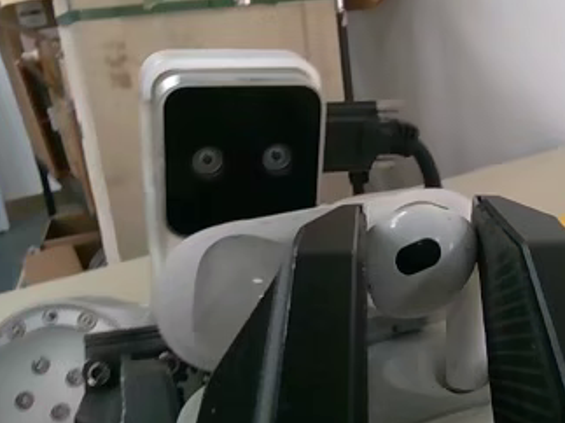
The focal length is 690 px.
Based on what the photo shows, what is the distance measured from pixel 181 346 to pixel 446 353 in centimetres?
4.2

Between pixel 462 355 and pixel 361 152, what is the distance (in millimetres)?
113

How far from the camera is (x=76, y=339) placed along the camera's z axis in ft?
0.812

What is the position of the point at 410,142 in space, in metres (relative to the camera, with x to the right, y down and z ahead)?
(0.039, -0.021, 0.210)

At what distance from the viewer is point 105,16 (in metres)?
1.081

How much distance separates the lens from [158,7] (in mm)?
1102

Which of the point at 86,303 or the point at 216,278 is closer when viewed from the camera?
the point at 216,278

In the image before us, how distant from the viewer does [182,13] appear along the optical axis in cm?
111.7

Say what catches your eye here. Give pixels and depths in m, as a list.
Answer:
- earbud (415,249): 0.093 m

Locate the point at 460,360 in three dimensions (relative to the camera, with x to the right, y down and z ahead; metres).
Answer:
(0.027, 0.023, 0.102)

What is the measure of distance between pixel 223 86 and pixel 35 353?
4.98 inches

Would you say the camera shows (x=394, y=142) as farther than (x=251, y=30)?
No

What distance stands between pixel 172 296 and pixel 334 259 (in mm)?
43

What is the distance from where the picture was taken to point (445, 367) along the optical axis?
0.104m

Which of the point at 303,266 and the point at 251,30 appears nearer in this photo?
the point at 303,266

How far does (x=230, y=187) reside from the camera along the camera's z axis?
18.5cm

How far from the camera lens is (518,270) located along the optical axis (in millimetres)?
73

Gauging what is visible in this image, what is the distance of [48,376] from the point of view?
9.70 inches
